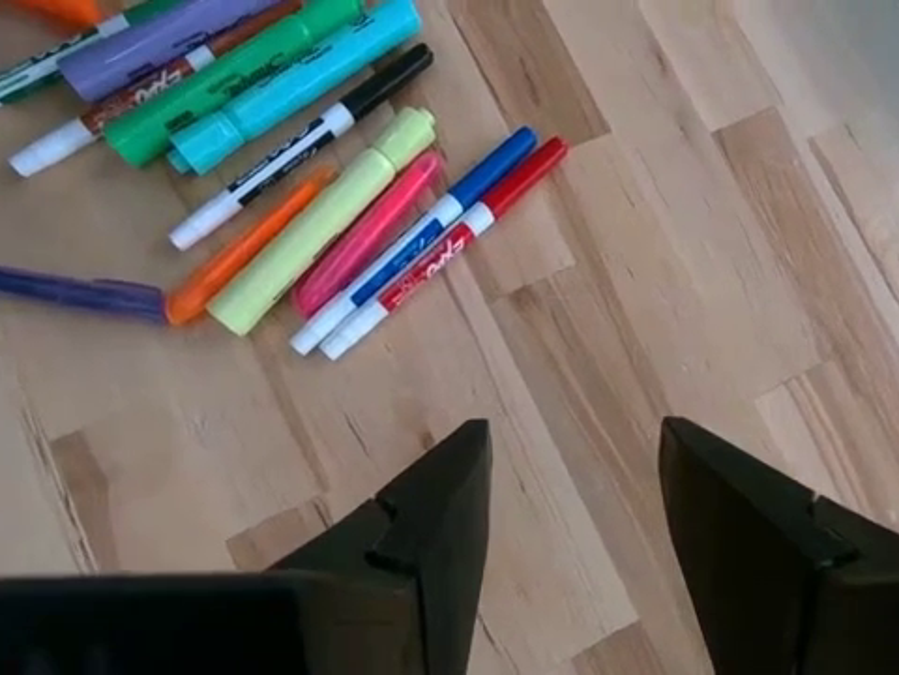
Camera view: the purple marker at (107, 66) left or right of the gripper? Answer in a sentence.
The lateral correction needed for the purple marker at (107, 66) is to the left.

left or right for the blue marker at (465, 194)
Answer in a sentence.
Relative to the end effector, the blue marker at (465, 194) falls on the left.

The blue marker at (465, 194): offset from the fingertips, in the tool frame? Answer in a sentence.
Measured from the fingertips in the gripper's frame, the blue marker at (465, 194) lies 3.5 cm to the left, 2.2 cm up and 17.2 cm forward.

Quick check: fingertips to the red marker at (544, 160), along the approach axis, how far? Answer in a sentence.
Counting only the direction the gripper points, the red marker at (544, 160) is ahead of the jaw tips by 18.6 cm.

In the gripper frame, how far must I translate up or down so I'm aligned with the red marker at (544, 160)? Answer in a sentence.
The up/down offset of the red marker at (544, 160) from the tool axis, in the end effector's frame, is 3.5 cm up.

